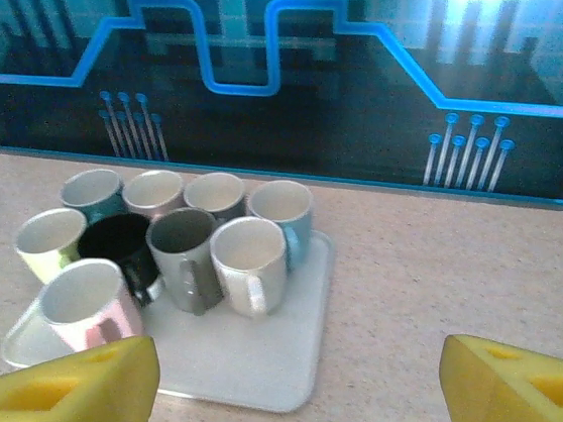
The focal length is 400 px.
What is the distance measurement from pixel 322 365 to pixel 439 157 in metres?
0.40

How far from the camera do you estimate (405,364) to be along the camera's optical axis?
445 millimetres

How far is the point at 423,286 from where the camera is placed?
52.4cm

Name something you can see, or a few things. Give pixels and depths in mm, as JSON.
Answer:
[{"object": "tray", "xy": [270, 377], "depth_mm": 441}]

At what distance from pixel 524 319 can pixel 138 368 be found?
1.717ft

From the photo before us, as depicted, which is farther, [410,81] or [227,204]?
[410,81]

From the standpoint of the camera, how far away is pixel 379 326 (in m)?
0.48

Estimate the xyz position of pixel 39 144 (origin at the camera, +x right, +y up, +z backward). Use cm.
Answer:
(-52.1, 14.3, -85.8)

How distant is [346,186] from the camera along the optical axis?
2.312 feet

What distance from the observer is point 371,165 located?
69.9cm

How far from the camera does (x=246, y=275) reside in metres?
0.42

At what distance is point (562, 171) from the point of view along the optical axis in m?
0.62

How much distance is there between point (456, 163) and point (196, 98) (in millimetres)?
462

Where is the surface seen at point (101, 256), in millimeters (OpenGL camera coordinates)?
(-226, -58, -499)

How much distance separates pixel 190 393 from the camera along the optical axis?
0.43 m

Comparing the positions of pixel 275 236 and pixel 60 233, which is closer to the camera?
pixel 275 236

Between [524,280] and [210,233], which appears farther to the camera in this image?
[524,280]

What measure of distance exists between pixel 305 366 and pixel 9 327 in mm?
384
